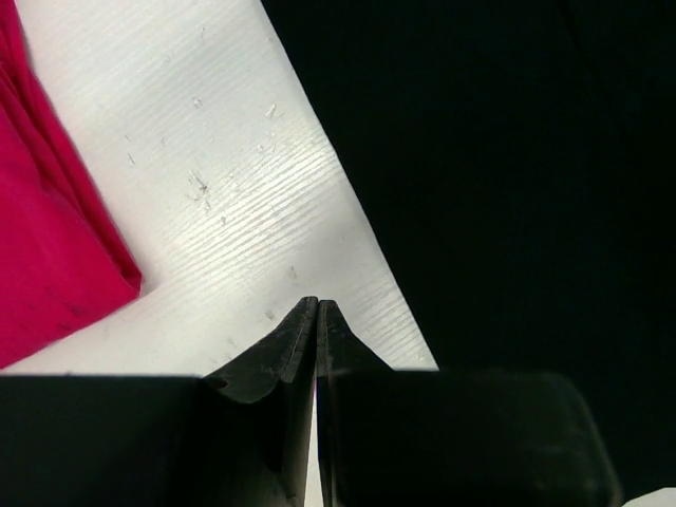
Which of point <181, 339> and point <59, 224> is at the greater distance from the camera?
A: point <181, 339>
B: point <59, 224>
A
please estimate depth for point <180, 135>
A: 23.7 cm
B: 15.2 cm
A
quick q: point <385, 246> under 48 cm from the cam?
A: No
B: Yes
B
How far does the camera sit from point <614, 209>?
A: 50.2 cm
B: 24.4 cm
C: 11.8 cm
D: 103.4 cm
B
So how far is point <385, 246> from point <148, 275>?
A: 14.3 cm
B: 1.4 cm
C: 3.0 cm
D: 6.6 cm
A
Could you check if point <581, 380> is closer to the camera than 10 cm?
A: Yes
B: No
B
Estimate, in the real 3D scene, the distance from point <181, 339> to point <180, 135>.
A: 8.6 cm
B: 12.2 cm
B
